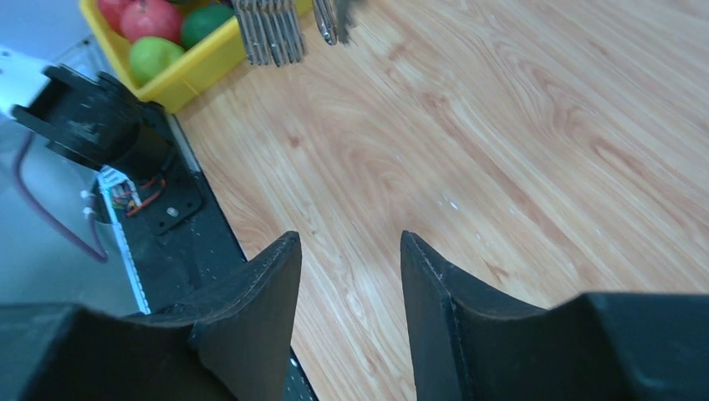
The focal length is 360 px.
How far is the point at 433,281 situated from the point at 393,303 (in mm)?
263

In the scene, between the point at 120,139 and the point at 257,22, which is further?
the point at 120,139

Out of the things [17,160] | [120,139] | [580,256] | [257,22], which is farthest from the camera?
[17,160]

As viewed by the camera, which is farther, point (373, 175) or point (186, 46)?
point (186, 46)

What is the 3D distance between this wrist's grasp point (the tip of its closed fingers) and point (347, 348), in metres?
0.224

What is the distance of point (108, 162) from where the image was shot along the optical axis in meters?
0.380

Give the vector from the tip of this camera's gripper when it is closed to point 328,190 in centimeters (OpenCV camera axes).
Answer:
(-1.9, -2.7, 24.8)

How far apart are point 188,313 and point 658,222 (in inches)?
15.32

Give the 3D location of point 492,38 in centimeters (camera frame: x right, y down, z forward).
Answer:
(16.6, -18.8, 41.7)

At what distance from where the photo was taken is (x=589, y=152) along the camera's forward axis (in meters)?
0.347

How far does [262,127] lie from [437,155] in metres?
0.217

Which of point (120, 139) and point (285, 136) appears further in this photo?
point (285, 136)

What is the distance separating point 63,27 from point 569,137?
28.87 inches

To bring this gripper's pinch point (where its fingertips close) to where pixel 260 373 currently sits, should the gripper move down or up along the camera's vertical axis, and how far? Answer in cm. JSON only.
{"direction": "down", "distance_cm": 2.4}

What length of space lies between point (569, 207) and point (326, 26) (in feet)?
0.947

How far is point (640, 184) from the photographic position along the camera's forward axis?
0.327m

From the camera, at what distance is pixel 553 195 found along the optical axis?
34.1cm

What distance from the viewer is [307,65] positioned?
46.5cm

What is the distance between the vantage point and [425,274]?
0.097m

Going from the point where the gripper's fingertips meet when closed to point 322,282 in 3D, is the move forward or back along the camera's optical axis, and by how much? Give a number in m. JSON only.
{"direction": "forward", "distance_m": 0.214}

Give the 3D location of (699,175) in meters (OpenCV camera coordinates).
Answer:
(0.313, -0.021, 0.319)

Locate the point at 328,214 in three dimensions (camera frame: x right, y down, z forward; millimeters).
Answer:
(-23, 17, 387)

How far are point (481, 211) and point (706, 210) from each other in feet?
0.607

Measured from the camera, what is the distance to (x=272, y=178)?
419mm

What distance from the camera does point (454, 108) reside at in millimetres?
397

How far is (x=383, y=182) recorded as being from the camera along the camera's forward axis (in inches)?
15.18

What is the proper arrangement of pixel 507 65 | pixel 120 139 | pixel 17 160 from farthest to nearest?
1. pixel 17 160
2. pixel 507 65
3. pixel 120 139
